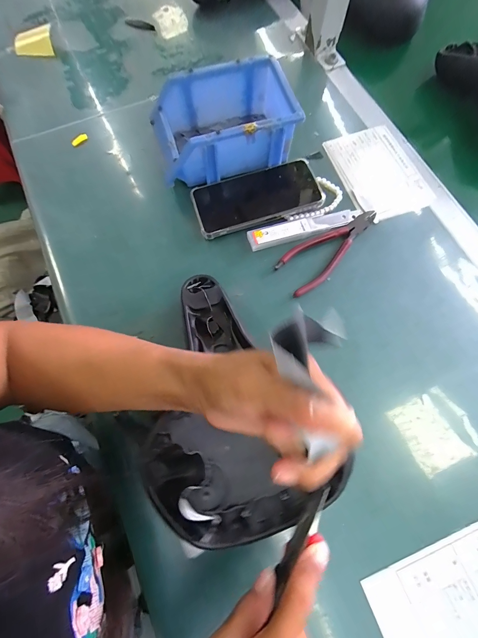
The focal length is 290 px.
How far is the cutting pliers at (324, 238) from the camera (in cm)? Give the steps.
Edges: (276, 270), (363, 212)
Real size across the view ≈ 13.4 cm
Apparent size = √((363 - 276)² + (270 - 212)²) = 105 px
Distance = focal length · real size / apparent size = 290 · 13.4 / 105 = 37.0 cm
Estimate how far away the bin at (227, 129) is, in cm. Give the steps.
Edges: (157, 140), (298, 102)
Real size across the view ≈ 19.3 cm
Apparent size = √((298 - 157)² + (140 - 102)²) = 146 px
Distance = focal length · real size / apparent size = 290 · 19.3 / 146 = 38.3 cm
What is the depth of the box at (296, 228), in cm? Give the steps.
Edges: (248, 241), (360, 213)
Real size across the view ≈ 14.8 cm
Apparent size = √((360 - 248)² + (241 - 213)²) = 115 px
Distance = focal length · real size / apparent size = 290 · 14.8 / 115 = 37.3 cm
